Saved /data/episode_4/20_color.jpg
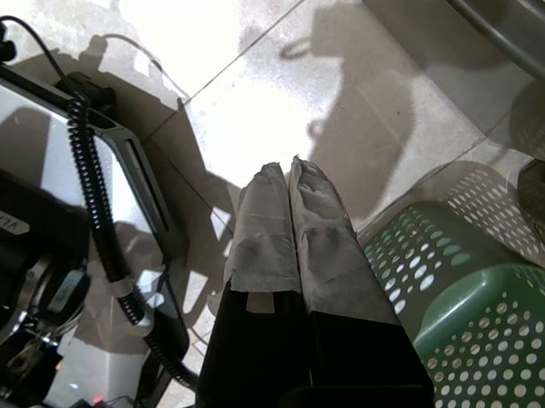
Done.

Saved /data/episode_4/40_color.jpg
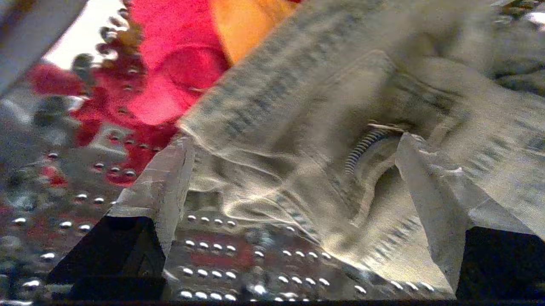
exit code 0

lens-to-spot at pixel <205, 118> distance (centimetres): 15.2
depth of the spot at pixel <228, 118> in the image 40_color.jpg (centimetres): 15.4
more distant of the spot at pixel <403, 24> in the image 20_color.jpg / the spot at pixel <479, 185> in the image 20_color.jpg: spot at pixel <479, 185> in the image 20_color.jpg
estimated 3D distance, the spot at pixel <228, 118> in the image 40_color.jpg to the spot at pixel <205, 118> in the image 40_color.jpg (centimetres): 1.3
